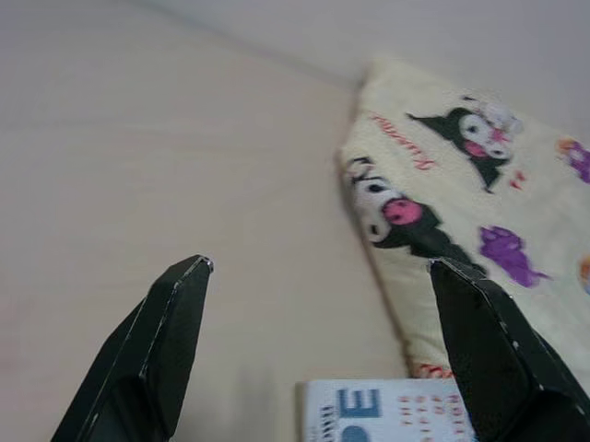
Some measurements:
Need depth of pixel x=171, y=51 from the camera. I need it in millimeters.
769 mm.
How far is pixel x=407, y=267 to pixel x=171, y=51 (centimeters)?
64.4 cm.
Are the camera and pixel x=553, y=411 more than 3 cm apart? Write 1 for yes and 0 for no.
1
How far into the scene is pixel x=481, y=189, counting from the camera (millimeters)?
626 mm.
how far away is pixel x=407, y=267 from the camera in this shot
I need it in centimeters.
43.5 cm.
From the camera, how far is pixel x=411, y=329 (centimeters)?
41.6 cm.
